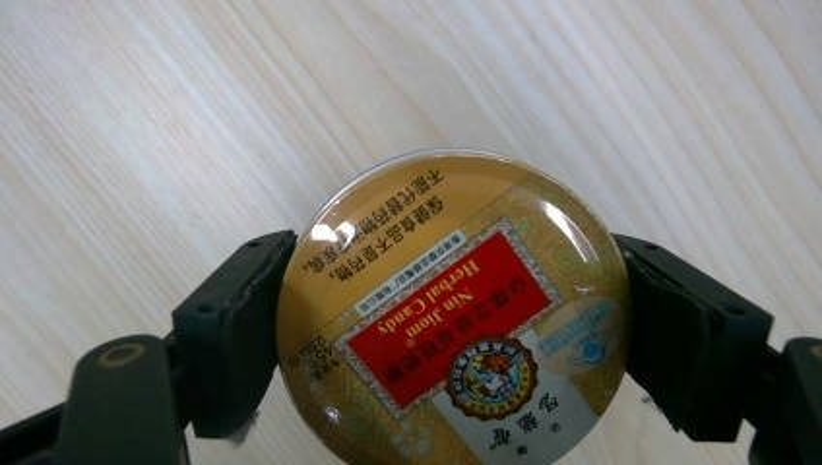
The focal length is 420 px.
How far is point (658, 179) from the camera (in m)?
0.150
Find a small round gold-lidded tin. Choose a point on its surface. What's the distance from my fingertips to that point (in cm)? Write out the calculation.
Where the fingertips would meet: pixel (443, 256), depth ≈ 11.2 cm
Small round gold-lidded tin: pixel (452, 316), depth ≈ 7.1 cm
Forward = object depth − fingertip depth = 7.1 − 11.2 = -4.1 cm
Right of the fingertips ≈ -0.2 cm
Down from the fingertips ≈ 0.8 cm
Distance = √(forward² + right² + down²) = √((-4.1)² + (-0.2)² + 0.8²) = 4.2 cm
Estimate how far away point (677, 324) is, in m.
0.068
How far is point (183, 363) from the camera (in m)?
0.063
